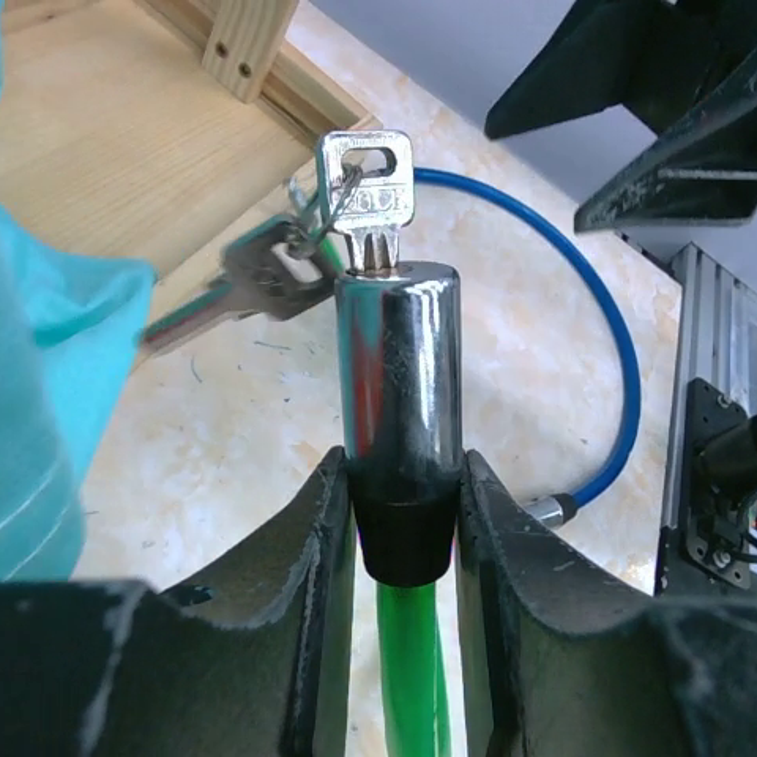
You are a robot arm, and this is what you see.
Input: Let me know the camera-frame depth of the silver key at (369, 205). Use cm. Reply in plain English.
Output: 11.6 cm, roughly.
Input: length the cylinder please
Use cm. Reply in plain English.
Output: Roughly 5.9 cm.
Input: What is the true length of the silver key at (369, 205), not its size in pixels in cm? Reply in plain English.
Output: Around 2.3 cm, longest side.
